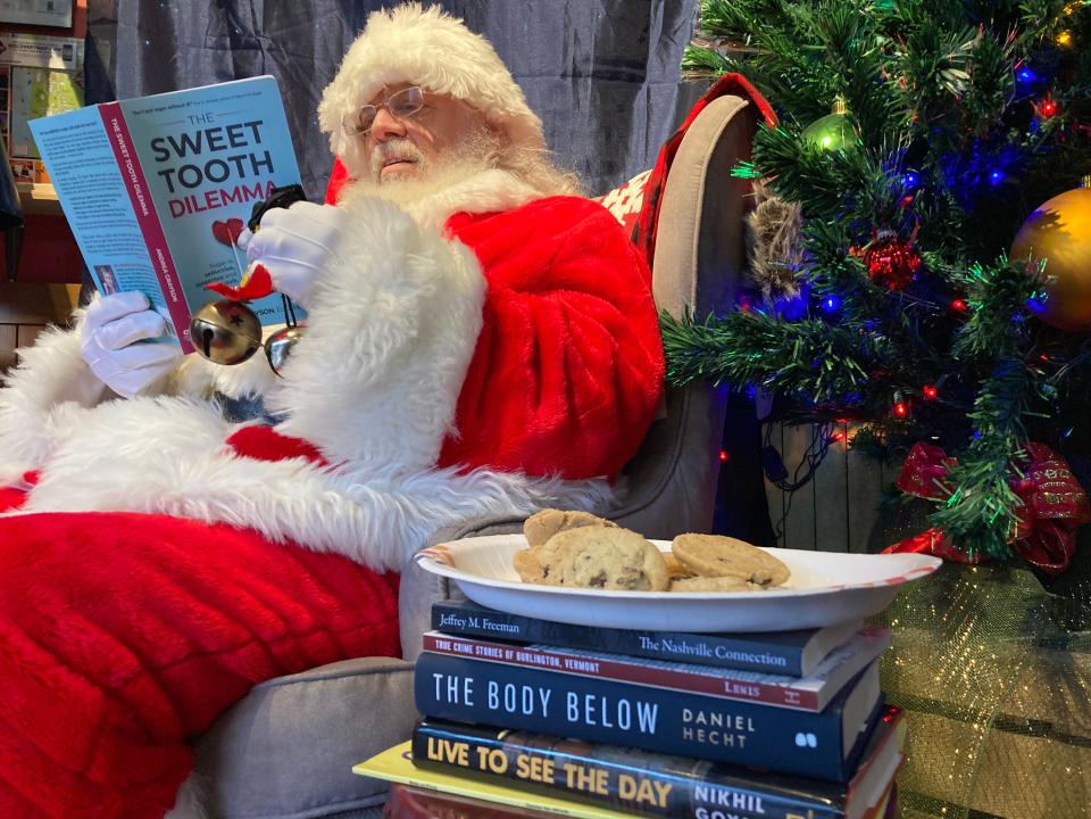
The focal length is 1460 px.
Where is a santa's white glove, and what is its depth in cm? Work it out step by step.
Position in the image: (298, 246)
Endpoints: (267, 270), (343, 211)
Apparent span = sqrt((343 - 267)^2 + (270 - 211)^2) = 96 px
True span: about 7.8 cm
Distance = focal length * true span / apparent span = 1460 * 7.8 / 96 = 118.6 cm
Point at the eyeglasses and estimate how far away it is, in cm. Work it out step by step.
Position in the image: (391, 104)
Endpoints: (342, 129), (423, 93)
Apparent span = sqrt((423 - 342)^2 + (129 - 93)^2) = 89 px
True span: about 9.5 cm
Distance = focal length * true span / apparent span = 1460 * 9.5 / 89 = 155.8 cm
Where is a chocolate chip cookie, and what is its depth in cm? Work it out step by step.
Position in the image: (602, 560)
Endpoints: (534, 554), (666, 567)
Apparent span = sqrt((666 - 534)^2 + (567 - 554)^2) = 133 px
True span: about 8.1 cm
Distance = focal length * true span / apparent span = 1460 * 8.1 / 133 = 88.9 cm
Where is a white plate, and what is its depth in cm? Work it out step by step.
Position in the image: (682, 612)
Endpoints: (418, 562), (932, 571)
Apparent span = sqrt((932 - 418)^2 + (571 - 562)^2) = 514 px
True span: about 30.2 cm
Distance = focal length * true span / apparent span = 1460 * 30.2 / 514 = 85.8 cm
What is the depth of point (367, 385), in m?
1.149
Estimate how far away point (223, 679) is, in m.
1.065
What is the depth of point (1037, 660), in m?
1.070
